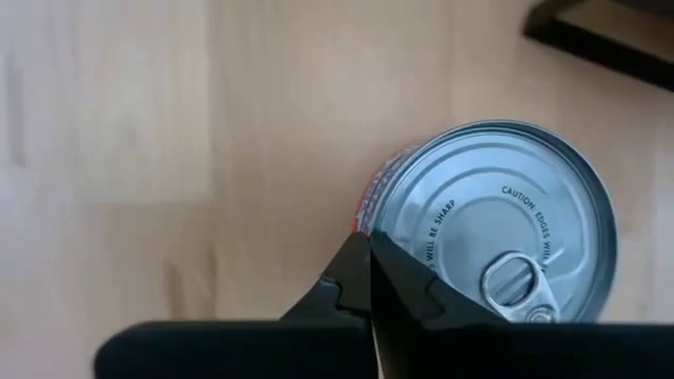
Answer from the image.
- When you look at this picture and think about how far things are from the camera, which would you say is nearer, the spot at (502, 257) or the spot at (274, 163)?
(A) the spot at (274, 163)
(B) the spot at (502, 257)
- B
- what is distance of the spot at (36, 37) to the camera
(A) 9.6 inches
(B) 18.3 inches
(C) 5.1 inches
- C
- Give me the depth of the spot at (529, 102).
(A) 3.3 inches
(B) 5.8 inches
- B
